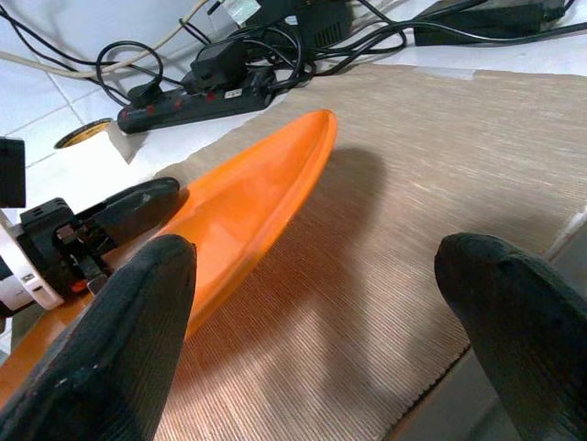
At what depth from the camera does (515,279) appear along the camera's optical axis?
0.071 metres

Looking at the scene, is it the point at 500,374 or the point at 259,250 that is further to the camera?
the point at 259,250

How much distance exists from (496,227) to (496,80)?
177 millimetres

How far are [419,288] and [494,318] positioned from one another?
4.09 inches

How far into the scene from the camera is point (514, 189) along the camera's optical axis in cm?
20.6

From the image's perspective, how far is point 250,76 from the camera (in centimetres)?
45.8

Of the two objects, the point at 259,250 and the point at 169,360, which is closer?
the point at 169,360

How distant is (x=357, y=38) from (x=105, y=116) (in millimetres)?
419

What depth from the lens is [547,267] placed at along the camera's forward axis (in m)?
0.071

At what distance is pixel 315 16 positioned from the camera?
0.514 m

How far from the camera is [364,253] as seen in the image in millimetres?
208

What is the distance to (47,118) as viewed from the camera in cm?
57.1

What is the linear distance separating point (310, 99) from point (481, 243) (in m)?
0.353

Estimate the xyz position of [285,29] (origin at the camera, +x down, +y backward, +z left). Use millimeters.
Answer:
(-233, -458, 10)

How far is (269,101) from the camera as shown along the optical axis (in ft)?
1.504

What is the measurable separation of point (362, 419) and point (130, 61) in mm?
615

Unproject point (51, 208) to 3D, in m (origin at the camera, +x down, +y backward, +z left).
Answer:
(-0.006, -0.257, 0.169)

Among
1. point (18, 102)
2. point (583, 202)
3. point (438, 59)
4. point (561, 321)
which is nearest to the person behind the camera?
point (561, 321)

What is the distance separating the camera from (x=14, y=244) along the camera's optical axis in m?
0.225

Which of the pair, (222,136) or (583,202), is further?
(222,136)

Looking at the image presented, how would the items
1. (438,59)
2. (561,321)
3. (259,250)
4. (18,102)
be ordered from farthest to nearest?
(18,102) → (438,59) → (259,250) → (561,321)

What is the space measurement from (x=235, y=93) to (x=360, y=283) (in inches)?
13.22

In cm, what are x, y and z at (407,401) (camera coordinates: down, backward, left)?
(7.1, -14.1, -4.3)
